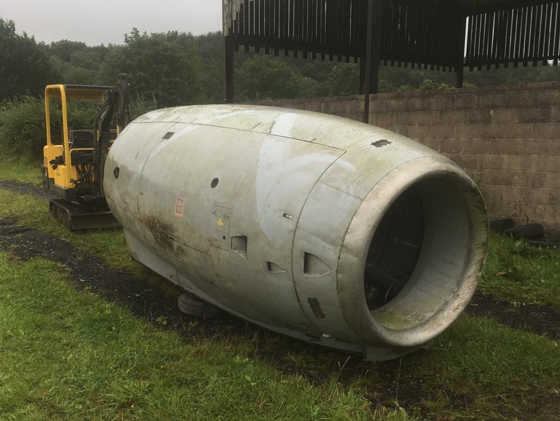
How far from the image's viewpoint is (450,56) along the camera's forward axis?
14.5 meters

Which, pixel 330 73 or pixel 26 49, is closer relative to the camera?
pixel 26 49

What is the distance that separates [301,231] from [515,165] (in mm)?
5754

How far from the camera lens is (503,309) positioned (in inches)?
208

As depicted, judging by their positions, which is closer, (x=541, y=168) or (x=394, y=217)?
(x=394, y=217)

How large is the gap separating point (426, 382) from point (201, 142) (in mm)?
2684

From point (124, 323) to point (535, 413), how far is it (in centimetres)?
341

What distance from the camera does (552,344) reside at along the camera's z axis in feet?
14.2

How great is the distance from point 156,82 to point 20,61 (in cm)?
1514

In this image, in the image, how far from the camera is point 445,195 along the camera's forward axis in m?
3.97

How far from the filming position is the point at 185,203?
4035 millimetres

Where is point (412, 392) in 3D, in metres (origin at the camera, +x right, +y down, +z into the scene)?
(0.97, 1.35, 3.64)

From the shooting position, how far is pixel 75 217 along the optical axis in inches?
326

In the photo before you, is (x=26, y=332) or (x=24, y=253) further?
(x=24, y=253)

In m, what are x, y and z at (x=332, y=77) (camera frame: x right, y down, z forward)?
(5.80, -14.73, 54.72)

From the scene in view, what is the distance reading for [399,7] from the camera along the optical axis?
1305cm

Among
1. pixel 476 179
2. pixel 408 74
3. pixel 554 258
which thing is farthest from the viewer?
pixel 408 74

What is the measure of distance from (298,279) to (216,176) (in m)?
1.11

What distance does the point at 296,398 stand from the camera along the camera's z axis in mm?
3334

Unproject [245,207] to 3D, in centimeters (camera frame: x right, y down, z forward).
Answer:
(-25, -2, 360)

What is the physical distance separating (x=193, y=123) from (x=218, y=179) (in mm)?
1044

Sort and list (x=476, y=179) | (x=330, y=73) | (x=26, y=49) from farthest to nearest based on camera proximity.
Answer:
(x=330, y=73) > (x=26, y=49) > (x=476, y=179)

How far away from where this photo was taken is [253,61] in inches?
2645
